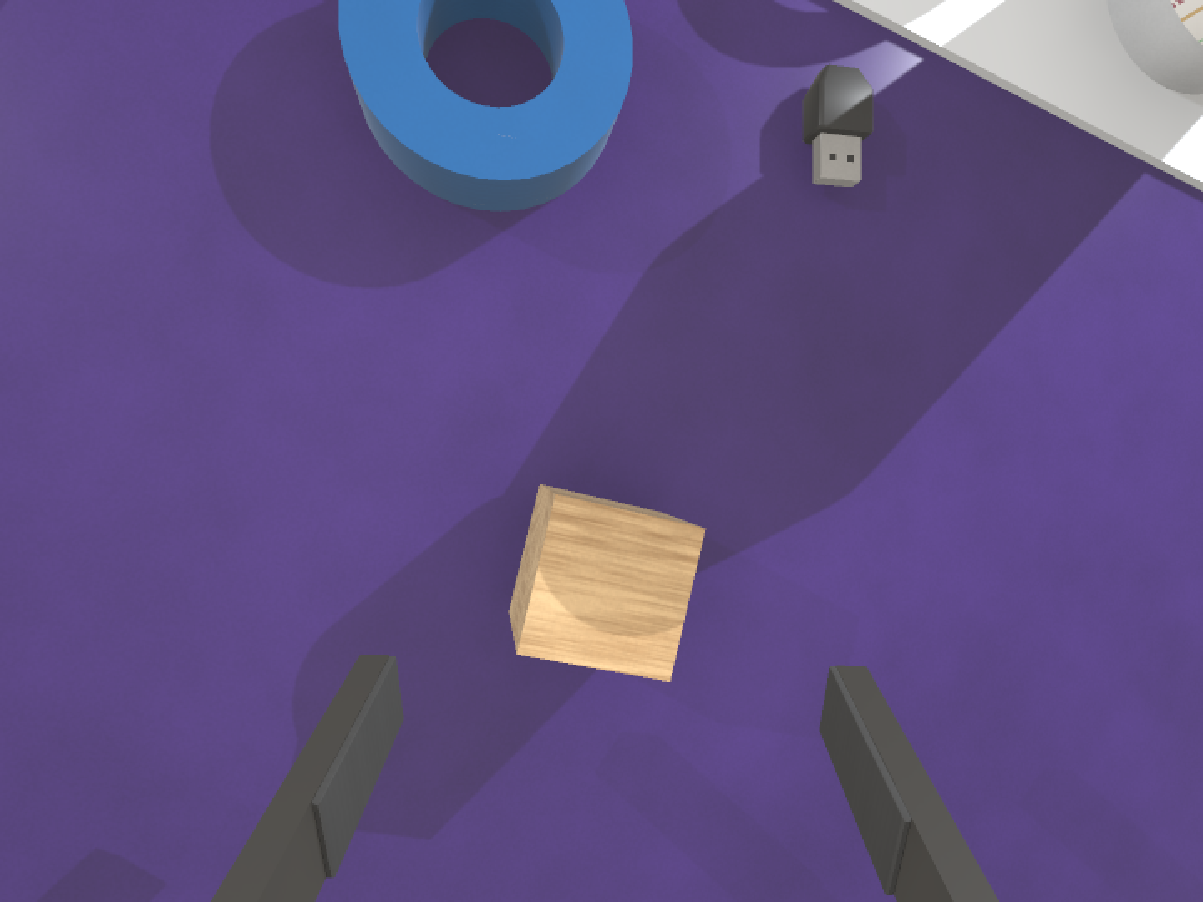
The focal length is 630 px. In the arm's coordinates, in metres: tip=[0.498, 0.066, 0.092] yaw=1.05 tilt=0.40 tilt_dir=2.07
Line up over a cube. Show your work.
Cube: at (604, 585)
Where the gripper would land: (575, 627)
Offset right in the image: about 0.000 m
Offset up in the image: about 0.018 m
Image right, in the arm's axes = (cos(yaw), sin(yaw)) = (cos(1.05), sin(1.05)) = (0.498, 0.867)
Image up, in the arm's axes = (-sin(yaw), cos(yaw)) = (-0.867, 0.498)
Move = offset right * image right + offset up * image up = 0.000 * (0.498, 0.867) + 0.018 * (-0.867, 0.498) = (-0.016, 0.009) m
Target = tip + move = (0.498, 0.066) + (-0.016, 0.009) = (0.482, 0.075) m
Length of the move = sqrt((-0.016)^2 + 0.009^2) = 0.018 m
Lined up to begin with (within 0.02 m)? 0.018 < 0.02, so yes
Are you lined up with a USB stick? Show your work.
USB stick: at (837, 124)
Where the gripper would land: (575, 627)
Offset right in the image: about 0.065 m
Offset up in the image: about 0.133 m
Image right, in the arm's axes = (cos(yaw), sin(yaw)) = (cos(1.05), sin(1.05)) = (0.498, 0.867)
Image up, in the arm's axes = (-sin(yaw), cos(yaw)) = (-0.867, 0.498)
Move = offset right * image right + offset up * image up = 0.065 * (0.498, 0.867) + 0.133 * (-0.867, 0.498) = (-0.083, 0.123) m
Target = tip + move = (0.498, 0.066) + (-0.083, 0.123) = (0.415, 0.189) m
Length of the move = sqrt((-0.083)^2 + 0.123^2) = 0.148 m
Lined up (within 0.02 m)? 0.148 >= 0.02, so no
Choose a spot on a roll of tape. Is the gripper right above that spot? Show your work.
Roll of tape: at (477, 137)
Where the gripper would land: (575, 627)
Offset right in the image: about -0.027 m
Offset up in the image: about 0.115 m
Image right, in the arm's axes = (cos(yaw), sin(yaw)) = (cos(1.05), sin(1.05)) = (0.498, 0.867)
Image up, in the arm's axes = (-sin(yaw), cos(yaw)) = (-0.867, 0.498)
Move = offset right * image right + offset up * image up = -0.027 * (0.498, 0.867) + 0.115 * (-0.867, 0.498) = (-0.113, 0.034) m
Target = tip + move = (0.498, 0.066) + (-0.113, 0.034) = (0.385, 0.100) m
Length of the move = sqrt((-0.113)^2 + 0.034^2) = 0.118 m
Lined up (within 0.02 m)? 0.118 >= 0.02, so no
